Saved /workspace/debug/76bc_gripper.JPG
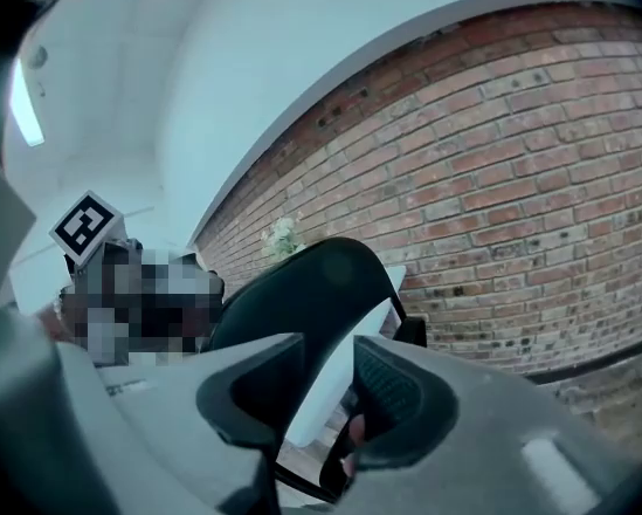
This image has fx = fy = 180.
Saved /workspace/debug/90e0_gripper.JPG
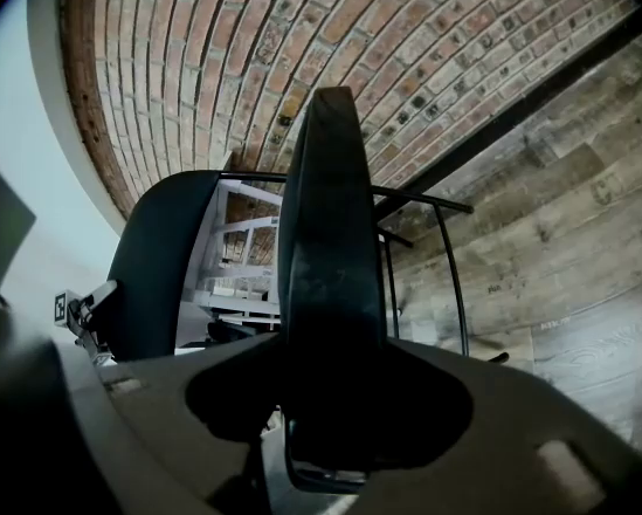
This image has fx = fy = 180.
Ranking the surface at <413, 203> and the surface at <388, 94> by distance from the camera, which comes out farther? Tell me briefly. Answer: Looks like the surface at <413, 203>.
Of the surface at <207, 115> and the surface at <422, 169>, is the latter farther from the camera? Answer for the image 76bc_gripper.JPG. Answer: no
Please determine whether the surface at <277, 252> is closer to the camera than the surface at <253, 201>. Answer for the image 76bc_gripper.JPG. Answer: yes
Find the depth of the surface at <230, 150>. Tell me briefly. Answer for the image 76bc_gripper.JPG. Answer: About 72.8 cm.
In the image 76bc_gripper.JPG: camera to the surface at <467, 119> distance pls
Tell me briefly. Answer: 31.9 cm, roughly.
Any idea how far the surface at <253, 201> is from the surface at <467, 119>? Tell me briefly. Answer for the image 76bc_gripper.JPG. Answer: Roughly 106.5 cm in a straight line.
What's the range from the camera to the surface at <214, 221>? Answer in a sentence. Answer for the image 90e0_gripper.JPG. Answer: The depth is 58.2 cm.
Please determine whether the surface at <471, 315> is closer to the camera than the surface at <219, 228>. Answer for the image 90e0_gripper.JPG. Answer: yes
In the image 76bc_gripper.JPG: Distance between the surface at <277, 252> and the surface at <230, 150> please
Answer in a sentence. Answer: It's about 55.9 cm.
